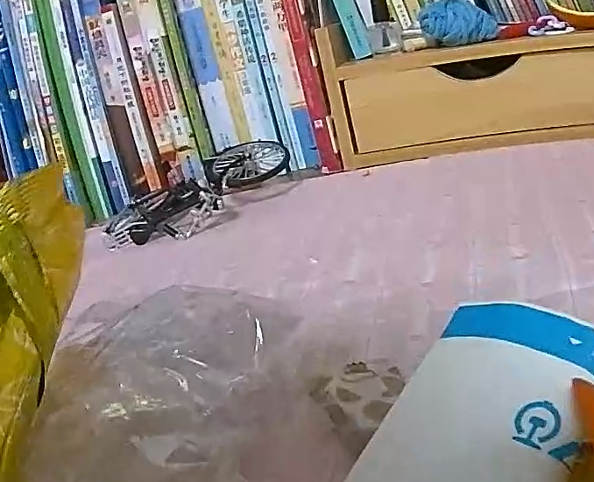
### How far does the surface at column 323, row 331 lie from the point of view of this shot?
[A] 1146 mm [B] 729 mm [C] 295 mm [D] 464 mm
[C] 295 mm

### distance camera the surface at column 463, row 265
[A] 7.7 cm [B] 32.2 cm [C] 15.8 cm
[B] 32.2 cm

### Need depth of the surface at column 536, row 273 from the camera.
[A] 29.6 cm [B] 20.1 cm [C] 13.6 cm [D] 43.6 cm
[A] 29.6 cm

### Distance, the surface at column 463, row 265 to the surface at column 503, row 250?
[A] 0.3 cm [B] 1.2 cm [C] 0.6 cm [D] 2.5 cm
[D] 2.5 cm

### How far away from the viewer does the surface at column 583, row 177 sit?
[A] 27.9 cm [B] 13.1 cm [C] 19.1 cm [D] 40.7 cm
[D] 40.7 cm

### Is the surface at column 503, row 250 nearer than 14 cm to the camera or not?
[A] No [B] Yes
[A] No

